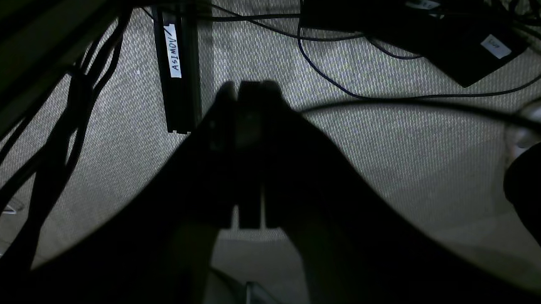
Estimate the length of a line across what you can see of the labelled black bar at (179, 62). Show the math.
Physical span ≈ 7.0 cm
Edge pixels: (158, 64), (198, 61)
Span in pixels = √((198 - 158)² + (64 - 61)²) = 40 px
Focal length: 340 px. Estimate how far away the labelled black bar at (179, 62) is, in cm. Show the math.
Depth = focal length × physical span / span in pixels = 340 × 7.0 / 40 = 59.5 cm
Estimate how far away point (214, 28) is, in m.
0.621
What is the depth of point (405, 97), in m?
0.692
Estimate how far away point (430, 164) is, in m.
0.791
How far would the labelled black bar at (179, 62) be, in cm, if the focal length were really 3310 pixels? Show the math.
Depth = focal length × physical span / span in pixels = 3310 × 7.0 / 40 = 579.2 cm
